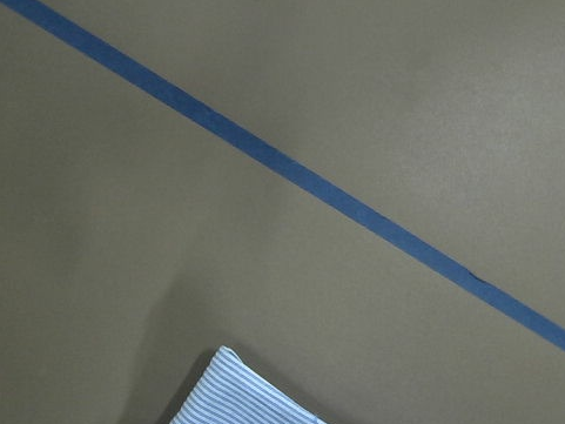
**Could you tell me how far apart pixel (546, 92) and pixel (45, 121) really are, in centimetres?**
26.0

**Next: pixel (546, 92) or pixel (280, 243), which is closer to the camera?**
pixel (280, 243)

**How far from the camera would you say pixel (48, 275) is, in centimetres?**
23.9

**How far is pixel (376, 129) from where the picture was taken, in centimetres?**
27.9

